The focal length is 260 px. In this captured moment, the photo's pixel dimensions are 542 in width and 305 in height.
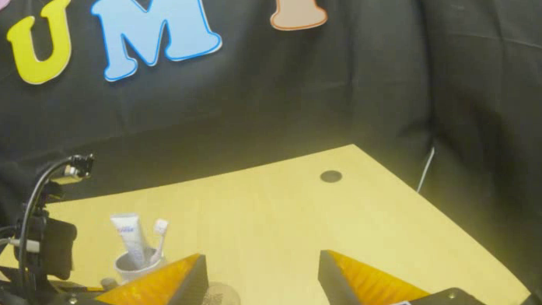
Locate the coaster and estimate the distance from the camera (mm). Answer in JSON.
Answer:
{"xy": [216, 303], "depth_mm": 302}

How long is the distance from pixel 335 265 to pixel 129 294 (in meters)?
0.111

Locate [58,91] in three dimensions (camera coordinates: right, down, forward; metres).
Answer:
(-0.658, -0.215, 0.545)

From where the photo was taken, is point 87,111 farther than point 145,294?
Yes

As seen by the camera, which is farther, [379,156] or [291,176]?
[379,156]

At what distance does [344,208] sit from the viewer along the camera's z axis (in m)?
0.483

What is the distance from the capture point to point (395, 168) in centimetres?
78.8

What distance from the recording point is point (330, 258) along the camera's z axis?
13.6 centimetres

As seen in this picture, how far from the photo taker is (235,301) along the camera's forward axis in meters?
0.306

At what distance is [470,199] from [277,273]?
0.586m

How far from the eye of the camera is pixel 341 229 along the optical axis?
0.426m

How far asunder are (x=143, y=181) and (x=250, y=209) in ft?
1.320

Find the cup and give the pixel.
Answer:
[134,266]

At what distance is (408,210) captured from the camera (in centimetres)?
43.0

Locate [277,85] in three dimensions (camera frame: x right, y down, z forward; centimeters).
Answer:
(1.8, -20.1, 63.8)

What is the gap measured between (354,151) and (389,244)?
399 mm

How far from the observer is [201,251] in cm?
41.7

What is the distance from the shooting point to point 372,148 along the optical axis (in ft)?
2.452

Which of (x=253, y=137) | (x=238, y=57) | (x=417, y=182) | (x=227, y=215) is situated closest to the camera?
(x=227, y=215)
